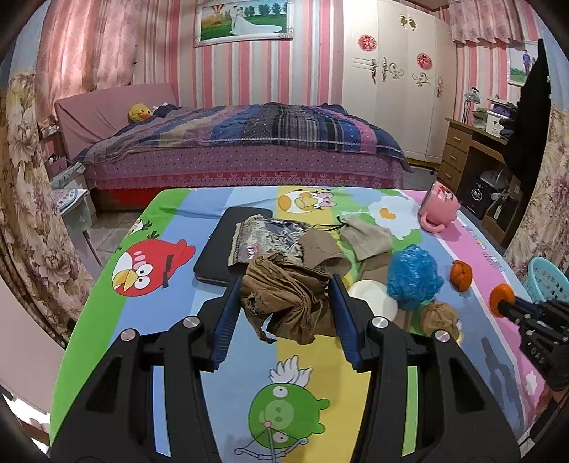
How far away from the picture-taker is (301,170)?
1.062m

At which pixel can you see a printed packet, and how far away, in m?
(269, 240), 0.270 m

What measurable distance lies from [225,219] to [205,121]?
1119 millimetres

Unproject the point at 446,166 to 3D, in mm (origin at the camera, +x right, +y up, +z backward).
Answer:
(1653, 611, -1735)

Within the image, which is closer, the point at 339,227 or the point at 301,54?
the point at 339,227

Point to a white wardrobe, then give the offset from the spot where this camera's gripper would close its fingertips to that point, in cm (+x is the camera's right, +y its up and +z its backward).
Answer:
(395, 82), offset (123.6, 164.1, -169.9)

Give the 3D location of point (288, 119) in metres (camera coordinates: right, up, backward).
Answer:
(0.024, 0.563, -1.056)

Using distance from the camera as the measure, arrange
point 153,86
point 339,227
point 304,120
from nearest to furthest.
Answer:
point 339,227 → point 304,120 → point 153,86

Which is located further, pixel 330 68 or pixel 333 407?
pixel 330 68

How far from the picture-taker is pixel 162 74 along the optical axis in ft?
7.046

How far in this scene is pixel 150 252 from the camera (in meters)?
0.287

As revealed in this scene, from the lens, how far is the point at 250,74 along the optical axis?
7.690 ft

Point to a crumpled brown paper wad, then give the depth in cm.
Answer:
(285, 299), 10.3 cm

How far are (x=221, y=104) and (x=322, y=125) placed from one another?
2.195 metres

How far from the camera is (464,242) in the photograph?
308 millimetres

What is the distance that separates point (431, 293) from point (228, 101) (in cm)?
307.5

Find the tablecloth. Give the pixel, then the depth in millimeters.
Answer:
[313, 360], 175 millimeters

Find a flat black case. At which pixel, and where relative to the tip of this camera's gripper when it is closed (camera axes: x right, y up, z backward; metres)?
[217, 256], offset (-0.083, -0.003, -0.134)

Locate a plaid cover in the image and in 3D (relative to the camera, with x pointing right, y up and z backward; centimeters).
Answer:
(249, 142), at (-16.8, 40.4, -100.0)

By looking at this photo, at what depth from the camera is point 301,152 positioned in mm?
1017

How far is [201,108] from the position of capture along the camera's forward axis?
256.9cm

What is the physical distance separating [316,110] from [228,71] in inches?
66.50

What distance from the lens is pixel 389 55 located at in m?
1.650
